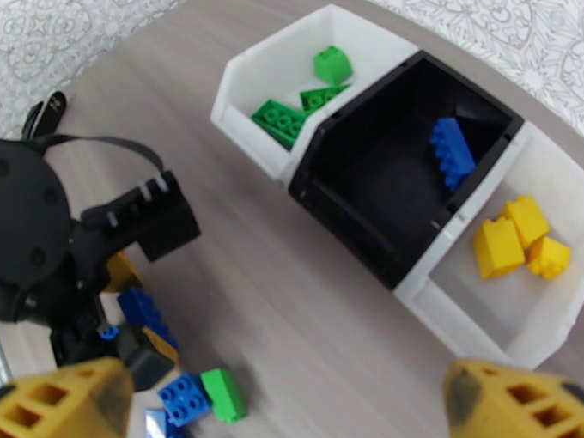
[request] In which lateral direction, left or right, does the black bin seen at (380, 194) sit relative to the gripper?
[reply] right
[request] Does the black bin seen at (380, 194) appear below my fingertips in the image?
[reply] no
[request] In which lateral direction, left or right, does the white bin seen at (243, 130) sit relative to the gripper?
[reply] left
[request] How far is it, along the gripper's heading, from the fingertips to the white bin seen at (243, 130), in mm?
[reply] about 268 mm
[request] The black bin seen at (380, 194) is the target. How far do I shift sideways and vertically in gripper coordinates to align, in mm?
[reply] right 79 mm / down 50 mm
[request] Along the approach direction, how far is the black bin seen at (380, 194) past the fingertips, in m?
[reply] about 0.234 m
